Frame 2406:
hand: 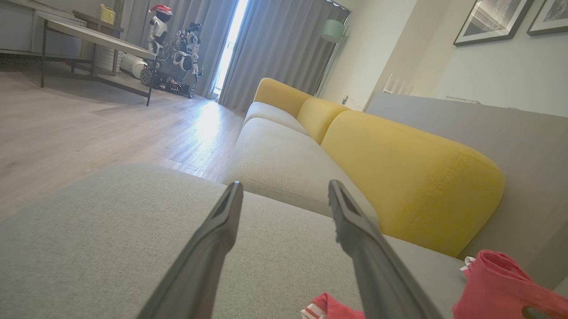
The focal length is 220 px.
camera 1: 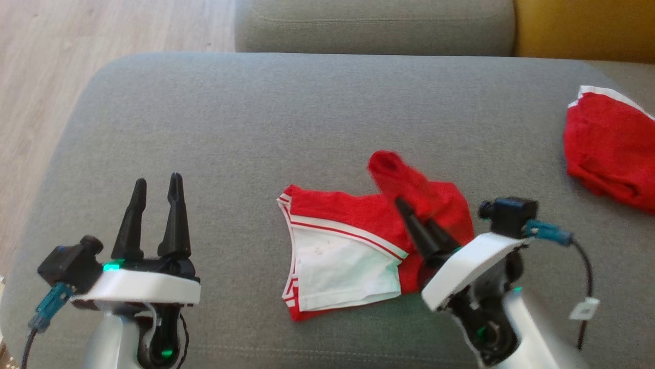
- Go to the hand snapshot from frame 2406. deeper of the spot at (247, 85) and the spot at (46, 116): the spot at (247, 85)
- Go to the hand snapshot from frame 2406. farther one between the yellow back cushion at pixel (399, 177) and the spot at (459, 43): the spot at (459, 43)
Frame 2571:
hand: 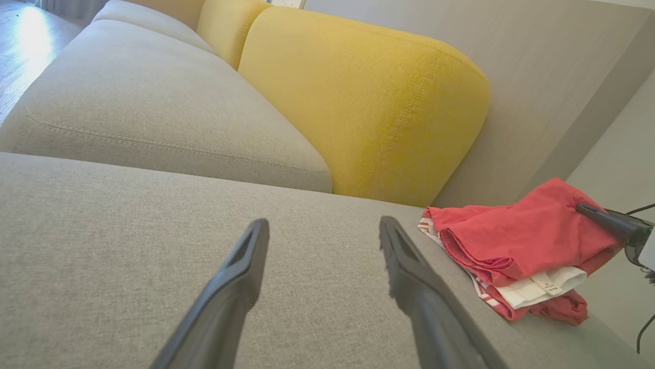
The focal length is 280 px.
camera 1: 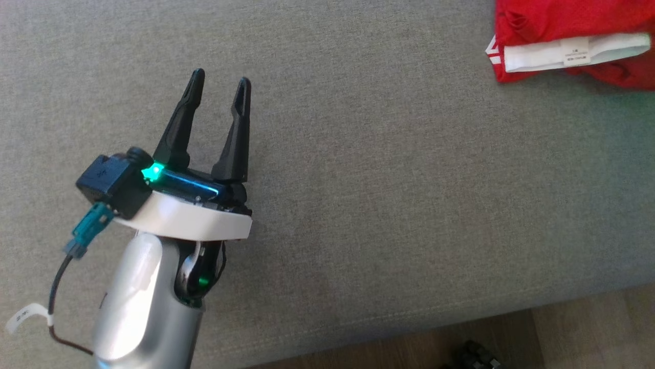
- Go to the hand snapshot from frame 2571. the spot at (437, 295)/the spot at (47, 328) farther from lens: the spot at (47, 328)
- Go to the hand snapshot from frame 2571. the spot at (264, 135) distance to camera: 0.6 meters
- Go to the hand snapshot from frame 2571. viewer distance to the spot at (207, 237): 0.2 meters
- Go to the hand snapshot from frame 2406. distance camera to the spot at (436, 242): 0.7 meters
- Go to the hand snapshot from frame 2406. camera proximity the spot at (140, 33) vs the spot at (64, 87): the spot at (64, 87)
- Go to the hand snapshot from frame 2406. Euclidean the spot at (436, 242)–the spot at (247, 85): 3.5 meters
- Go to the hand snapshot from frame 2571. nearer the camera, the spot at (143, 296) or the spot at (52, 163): the spot at (143, 296)
